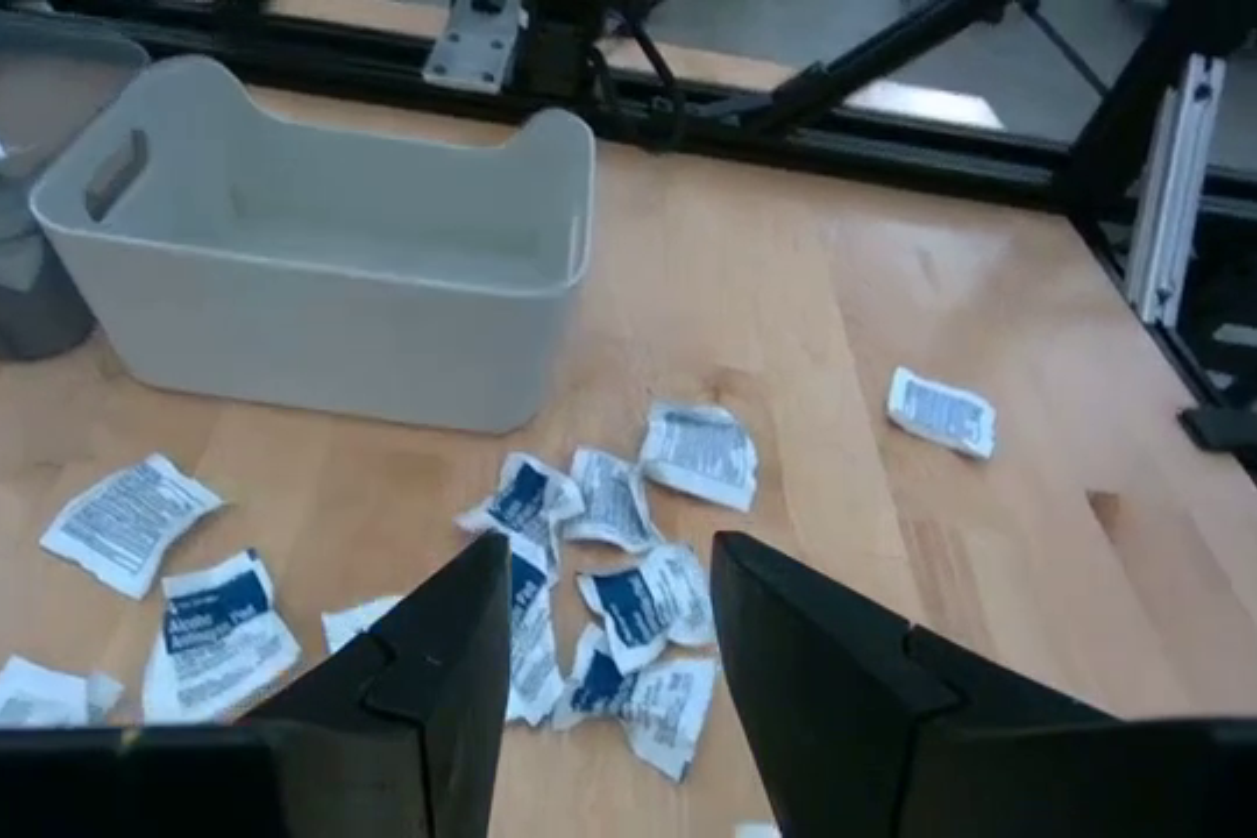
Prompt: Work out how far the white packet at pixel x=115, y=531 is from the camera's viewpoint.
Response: 26.1cm

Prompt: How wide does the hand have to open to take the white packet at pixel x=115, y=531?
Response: 4.6cm

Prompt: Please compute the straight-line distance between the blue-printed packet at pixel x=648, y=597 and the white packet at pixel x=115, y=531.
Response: 18.8cm

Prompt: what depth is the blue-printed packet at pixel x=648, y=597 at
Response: 26.8cm

